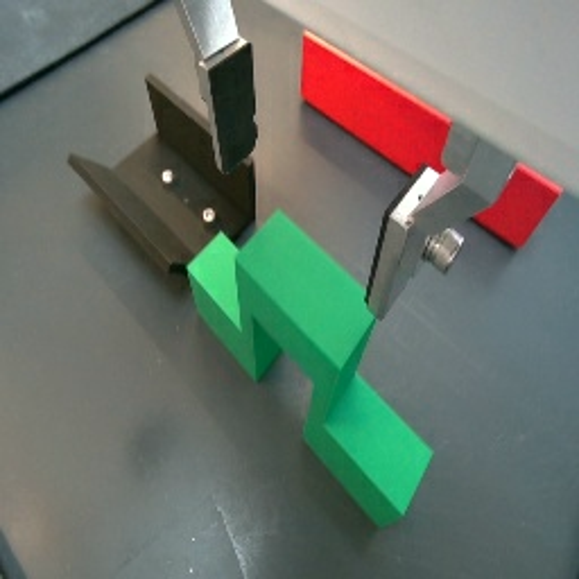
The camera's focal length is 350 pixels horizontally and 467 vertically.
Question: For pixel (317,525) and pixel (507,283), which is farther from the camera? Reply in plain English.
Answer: Checking pixel (317,525) against pixel (507,283), the farther from the camera turns out to be pixel (507,283).

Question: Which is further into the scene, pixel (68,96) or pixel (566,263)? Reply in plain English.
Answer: For pixel (68,96) versus pixel (566,263), the deeper object is pixel (68,96).

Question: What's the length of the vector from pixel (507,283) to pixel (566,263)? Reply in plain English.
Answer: From pixel (507,283) to pixel (566,263) it is 5.8 cm.

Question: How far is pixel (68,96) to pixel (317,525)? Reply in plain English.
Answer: Measured in 3D, the distance from pixel (68,96) to pixel (317,525) is 38.4 cm.

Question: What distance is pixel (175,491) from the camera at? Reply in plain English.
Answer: The estimated depth of pixel (175,491) from the camera is 21.3 cm.

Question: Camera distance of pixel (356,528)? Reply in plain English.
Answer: Looking through the camera, pixel (356,528) is about 20.8 cm away.

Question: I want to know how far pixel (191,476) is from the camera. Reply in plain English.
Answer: The camera is separated from pixel (191,476) by 21.7 cm.

